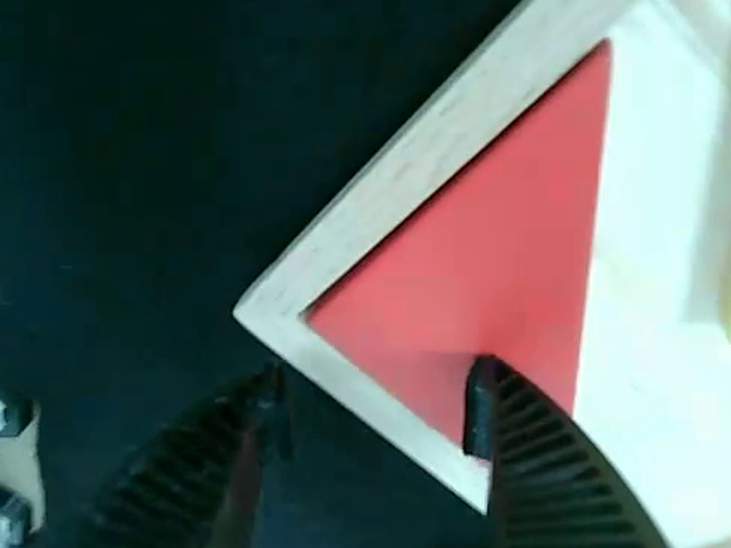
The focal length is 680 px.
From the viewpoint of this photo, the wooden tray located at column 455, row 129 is 4.2 inches away.
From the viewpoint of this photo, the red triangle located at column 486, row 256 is 4.7 inches away.
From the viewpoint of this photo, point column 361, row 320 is 5.1 inches away.
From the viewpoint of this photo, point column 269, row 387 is 4.7 inches away.
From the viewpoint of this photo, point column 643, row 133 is 4.1 inches away.
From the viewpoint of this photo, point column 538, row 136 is 4.2 inches away.
